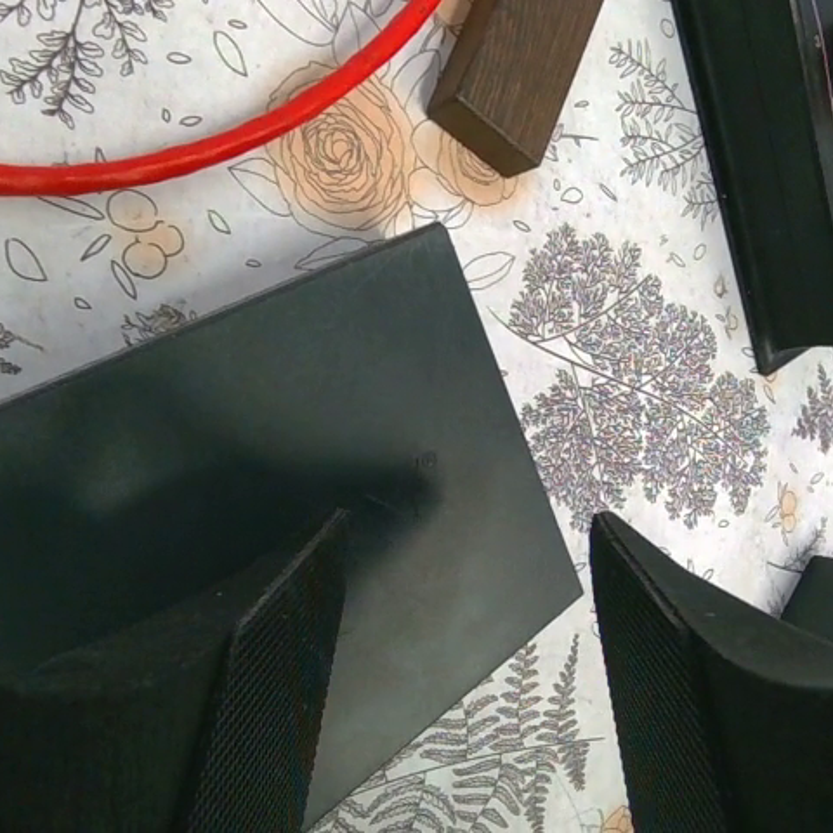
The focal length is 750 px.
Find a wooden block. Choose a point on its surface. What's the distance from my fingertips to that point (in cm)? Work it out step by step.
Where the fingertips would meet: pixel (468, 518), depth ~ 14.9 cm
Wooden block: pixel (504, 85), depth ~ 18.5 cm
Ahead = object depth - fingertip depth = 18.5 - 14.9 = 3.6 cm
Right of the fingertips ~ 0.8 cm
Down from the fingertips ~ -10.3 cm
Total distance = sqrt(ahead**2 + right**2 + down**2) = sqrt(3.6**2 + 0.8**2 + (-10.3)**2) = 10.9 cm
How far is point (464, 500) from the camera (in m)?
0.169
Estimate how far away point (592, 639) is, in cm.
22.9
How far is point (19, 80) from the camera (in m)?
0.138
